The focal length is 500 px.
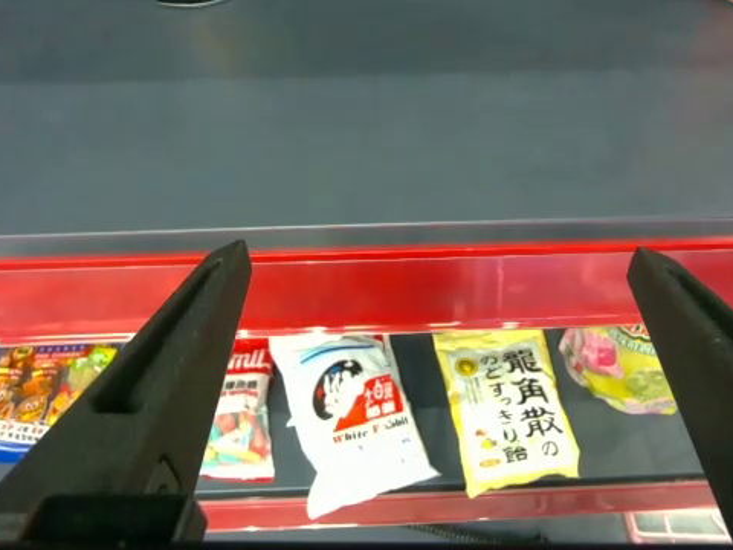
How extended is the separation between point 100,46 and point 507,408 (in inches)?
16.39

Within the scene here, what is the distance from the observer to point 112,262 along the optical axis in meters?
0.185

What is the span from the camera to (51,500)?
0.066 m

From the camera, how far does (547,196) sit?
0.597 ft

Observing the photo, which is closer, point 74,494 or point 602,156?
point 74,494

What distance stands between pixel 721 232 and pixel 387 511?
0.365m

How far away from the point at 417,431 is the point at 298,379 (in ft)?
0.392

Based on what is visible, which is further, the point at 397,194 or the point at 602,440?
the point at 602,440

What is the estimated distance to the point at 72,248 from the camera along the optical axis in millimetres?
186

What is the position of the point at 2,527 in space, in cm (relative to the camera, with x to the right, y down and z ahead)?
(-4.5, 3.2, 6.6)

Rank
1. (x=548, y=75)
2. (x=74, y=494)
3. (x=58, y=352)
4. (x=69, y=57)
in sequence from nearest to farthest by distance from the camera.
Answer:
(x=74, y=494) < (x=548, y=75) < (x=69, y=57) < (x=58, y=352)

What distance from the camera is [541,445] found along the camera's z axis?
0.449m

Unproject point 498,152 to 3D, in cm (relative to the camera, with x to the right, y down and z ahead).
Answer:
(5.2, -4.8, 19.7)

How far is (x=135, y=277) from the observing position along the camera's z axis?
0.607ft

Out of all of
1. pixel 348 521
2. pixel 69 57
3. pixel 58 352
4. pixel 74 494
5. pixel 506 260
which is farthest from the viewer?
pixel 58 352

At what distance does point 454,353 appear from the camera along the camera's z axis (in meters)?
0.512

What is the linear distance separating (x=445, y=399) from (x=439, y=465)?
65 mm

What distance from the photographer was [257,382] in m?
0.493

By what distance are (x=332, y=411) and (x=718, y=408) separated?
1.315 feet

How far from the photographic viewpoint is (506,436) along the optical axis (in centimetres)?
45.8

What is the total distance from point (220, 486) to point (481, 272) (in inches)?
15.03

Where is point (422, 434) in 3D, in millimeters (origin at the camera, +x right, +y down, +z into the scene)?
(54, 154, 481)

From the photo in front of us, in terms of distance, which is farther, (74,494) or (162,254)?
(162,254)
